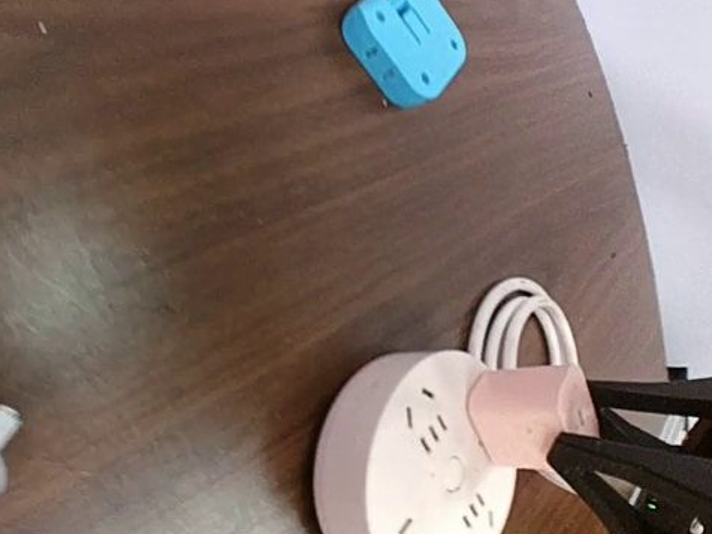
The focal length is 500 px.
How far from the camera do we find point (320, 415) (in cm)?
18.5

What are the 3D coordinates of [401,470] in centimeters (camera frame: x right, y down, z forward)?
(1.6, 7.0, 16.4)

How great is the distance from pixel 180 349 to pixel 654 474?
161 millimetres

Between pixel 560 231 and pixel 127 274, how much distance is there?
0.286m

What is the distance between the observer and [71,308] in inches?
5.13

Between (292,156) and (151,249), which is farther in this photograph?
(292,156)

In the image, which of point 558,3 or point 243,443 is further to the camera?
point 558,3

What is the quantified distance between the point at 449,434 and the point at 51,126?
17.7 cm

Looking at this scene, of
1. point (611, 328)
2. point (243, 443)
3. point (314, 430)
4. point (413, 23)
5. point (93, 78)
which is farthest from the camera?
point (611, 328)

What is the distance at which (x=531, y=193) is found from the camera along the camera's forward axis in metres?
0.310

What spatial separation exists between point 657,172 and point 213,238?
0.490 m

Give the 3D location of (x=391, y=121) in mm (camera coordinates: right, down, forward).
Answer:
(16, -68, 228)

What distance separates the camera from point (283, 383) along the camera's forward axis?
0.176 meters

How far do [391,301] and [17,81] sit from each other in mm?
166

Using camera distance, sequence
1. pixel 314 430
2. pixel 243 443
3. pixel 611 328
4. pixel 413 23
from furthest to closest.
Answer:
pixel 611 328 → pixel 413 23 → pixel 314 430 → pixel 243 443

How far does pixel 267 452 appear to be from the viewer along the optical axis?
16.8 centimetres

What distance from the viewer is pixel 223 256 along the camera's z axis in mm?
166

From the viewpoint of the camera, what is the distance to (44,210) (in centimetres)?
12.8

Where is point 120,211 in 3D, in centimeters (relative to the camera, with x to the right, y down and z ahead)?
(-7.2, -1.8, 14.4)

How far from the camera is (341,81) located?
210 millimetres

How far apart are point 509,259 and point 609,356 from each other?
0.175 meters

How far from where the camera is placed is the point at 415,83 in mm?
218

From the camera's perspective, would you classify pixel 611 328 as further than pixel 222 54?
Yes
